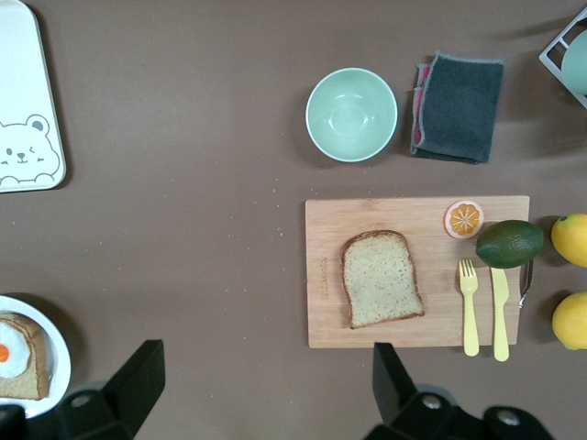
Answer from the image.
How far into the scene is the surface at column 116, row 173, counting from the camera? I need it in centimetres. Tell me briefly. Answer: It's 54.4 cm away.
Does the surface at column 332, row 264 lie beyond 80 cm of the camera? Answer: no
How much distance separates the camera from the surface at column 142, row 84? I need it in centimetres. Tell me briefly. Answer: Around 52.0 cm.
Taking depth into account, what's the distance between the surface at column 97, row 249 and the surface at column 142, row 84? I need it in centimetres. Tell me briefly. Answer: About 26.8 cm.
